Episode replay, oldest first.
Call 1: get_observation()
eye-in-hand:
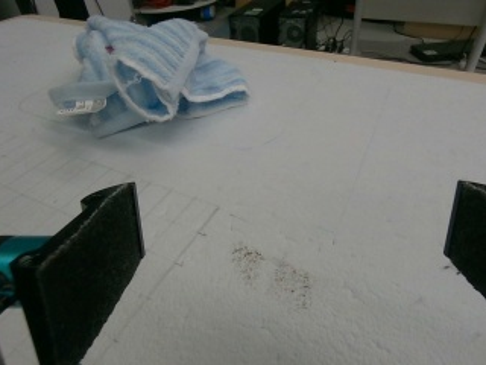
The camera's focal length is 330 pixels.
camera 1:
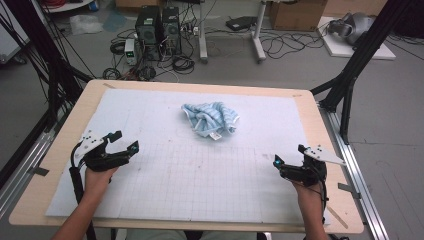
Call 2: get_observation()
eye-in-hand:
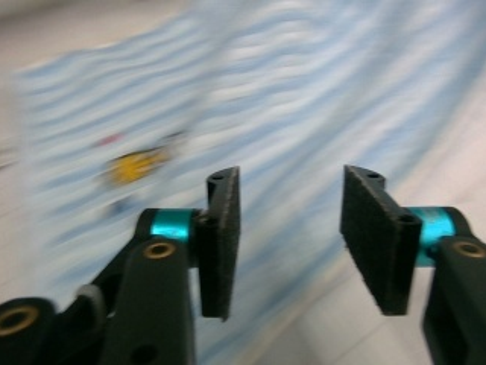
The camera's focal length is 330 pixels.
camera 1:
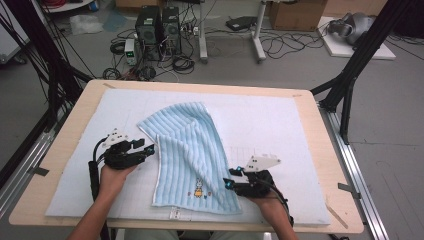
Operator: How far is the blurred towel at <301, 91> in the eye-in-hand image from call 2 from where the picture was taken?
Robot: 7.6 inches
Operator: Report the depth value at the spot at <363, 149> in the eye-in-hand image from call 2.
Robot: 6.3 inches
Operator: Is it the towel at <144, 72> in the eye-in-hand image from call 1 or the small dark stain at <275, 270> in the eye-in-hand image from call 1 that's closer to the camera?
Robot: the small dark stain
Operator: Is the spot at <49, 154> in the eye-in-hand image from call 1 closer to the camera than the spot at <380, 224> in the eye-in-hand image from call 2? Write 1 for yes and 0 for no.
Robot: 0
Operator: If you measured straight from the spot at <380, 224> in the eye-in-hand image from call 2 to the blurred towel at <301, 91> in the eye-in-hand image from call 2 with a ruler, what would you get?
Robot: 5.3 inches
